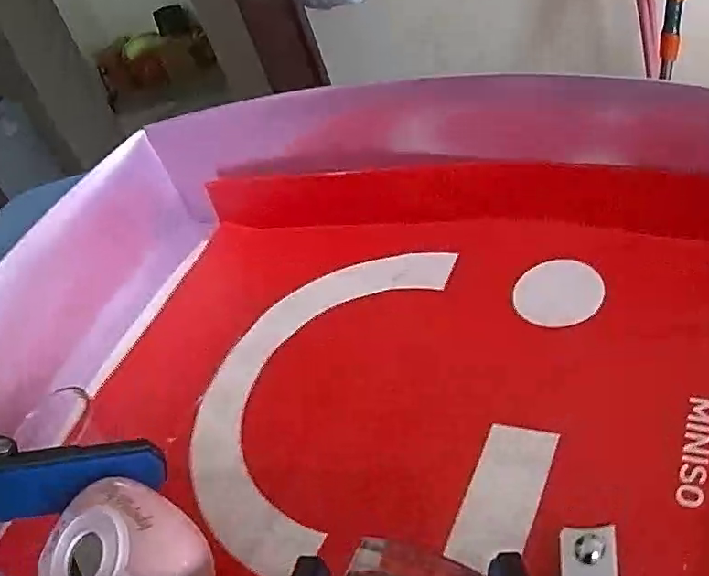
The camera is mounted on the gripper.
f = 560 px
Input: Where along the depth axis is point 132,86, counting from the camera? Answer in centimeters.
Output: I'd estimate 410.9 cm.
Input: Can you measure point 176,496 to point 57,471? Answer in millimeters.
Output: Close to 51 mm.
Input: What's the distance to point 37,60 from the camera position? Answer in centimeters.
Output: Close to 179.9 cm.
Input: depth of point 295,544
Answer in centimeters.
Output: 14.4 cm.
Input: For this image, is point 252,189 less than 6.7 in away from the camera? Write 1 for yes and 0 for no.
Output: 0
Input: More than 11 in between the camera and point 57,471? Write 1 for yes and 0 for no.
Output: 0
